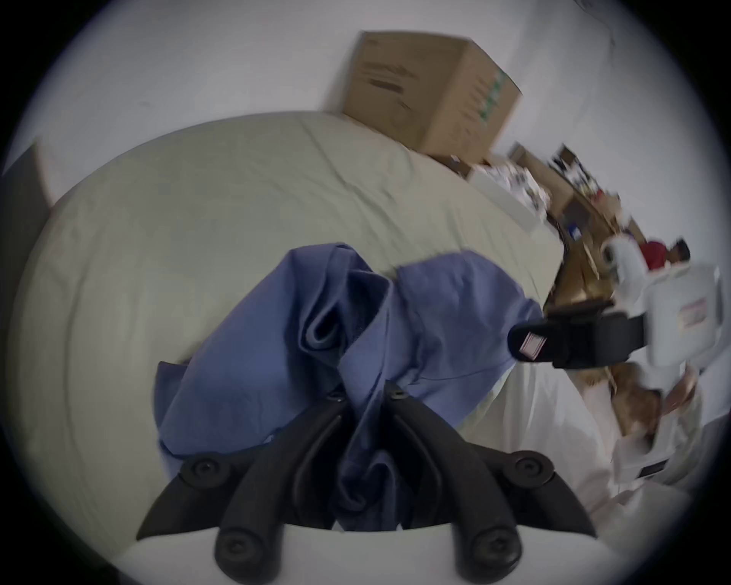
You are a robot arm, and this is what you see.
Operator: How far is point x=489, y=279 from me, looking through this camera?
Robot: Point x=489, y=279 sits about 25.7 centimetres away.
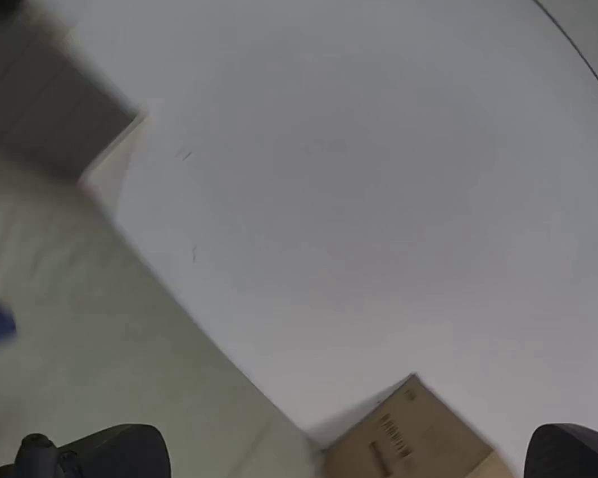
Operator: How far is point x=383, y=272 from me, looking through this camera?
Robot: Point x=383, y=272 sits about 115.6 centimetres away.
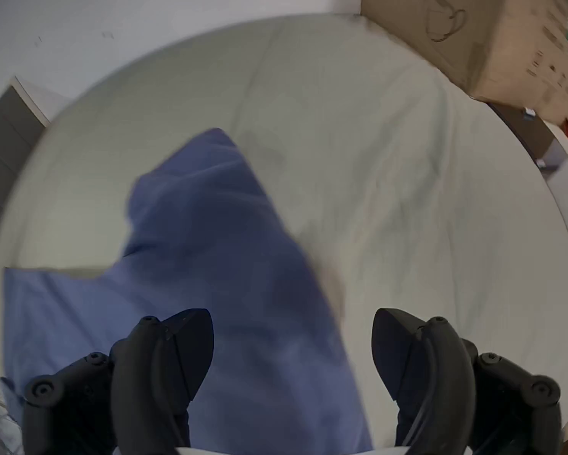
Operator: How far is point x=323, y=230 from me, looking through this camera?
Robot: Point x=323, y=230 sits about 16.3 centimetres away.
